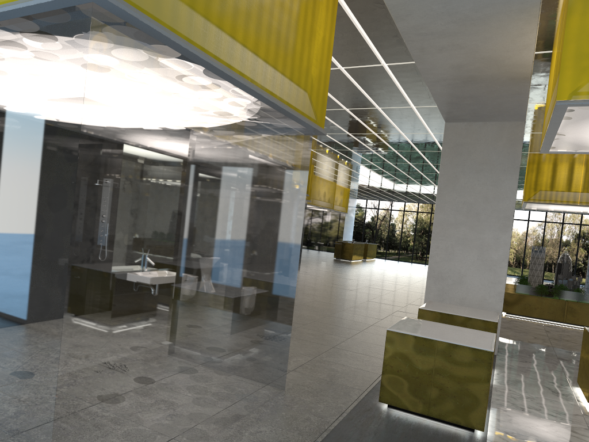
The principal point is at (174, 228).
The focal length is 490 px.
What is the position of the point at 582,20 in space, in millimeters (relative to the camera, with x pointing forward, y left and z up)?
(5393, -4482, 2284)

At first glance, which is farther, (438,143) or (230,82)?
(438,143)

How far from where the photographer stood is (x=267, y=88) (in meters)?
5.55

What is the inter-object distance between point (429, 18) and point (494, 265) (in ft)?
24.0

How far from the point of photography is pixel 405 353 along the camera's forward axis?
22.4ft

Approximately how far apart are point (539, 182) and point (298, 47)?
15824mm

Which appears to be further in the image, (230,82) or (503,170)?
(503,170)

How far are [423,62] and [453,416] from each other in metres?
5.46

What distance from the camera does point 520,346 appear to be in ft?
41.0

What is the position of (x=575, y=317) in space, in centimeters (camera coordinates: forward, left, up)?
(1688, -1375, -306)

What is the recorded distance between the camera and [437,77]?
8771 mm

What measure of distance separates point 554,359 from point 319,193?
22534 millimetres

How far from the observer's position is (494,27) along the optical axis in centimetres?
650

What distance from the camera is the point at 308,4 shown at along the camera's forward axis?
20.7 feet

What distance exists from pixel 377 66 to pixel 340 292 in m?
11.6

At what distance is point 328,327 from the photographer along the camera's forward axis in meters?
12.4

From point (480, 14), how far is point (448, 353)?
14.3 ft

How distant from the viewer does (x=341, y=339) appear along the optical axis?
1123 centimetres

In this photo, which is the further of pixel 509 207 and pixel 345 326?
pixel 345 326

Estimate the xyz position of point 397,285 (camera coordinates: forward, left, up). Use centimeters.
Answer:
(2490, -1125, -287)

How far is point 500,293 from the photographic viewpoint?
444 inches

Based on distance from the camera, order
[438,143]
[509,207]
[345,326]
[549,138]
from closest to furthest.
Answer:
1. [549,138]
2. [509,207]
3. [345,326]
4. [438,143]

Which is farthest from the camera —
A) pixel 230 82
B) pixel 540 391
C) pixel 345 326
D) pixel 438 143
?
pixel 438 143
